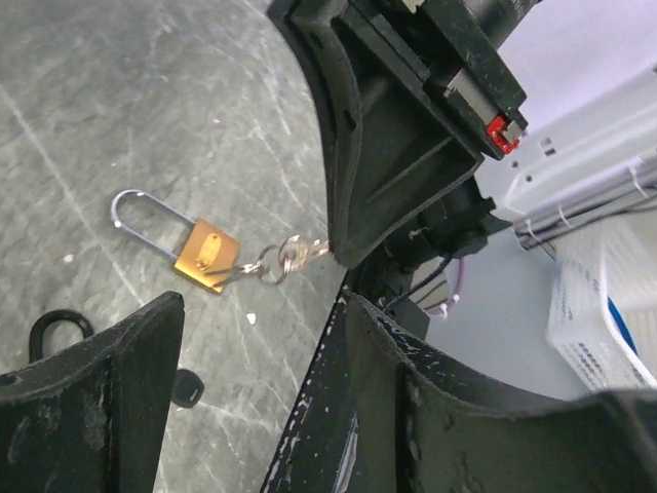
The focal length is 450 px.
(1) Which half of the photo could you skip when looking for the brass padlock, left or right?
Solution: Right
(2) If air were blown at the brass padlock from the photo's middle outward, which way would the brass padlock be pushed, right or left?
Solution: Left
